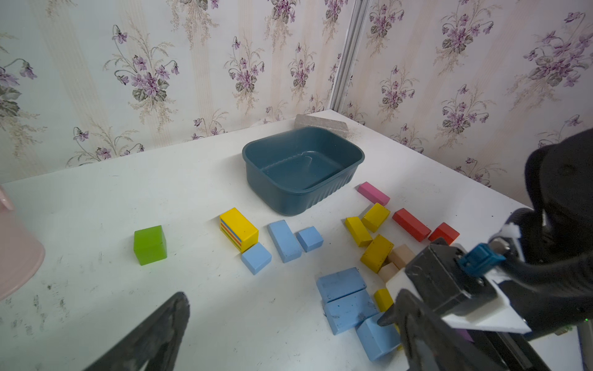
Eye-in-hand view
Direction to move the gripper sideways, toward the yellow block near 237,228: left.
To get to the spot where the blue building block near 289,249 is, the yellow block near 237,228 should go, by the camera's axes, 7.2 centimetres right, 2.9 centimetres down and 0.5 centimetres forward.
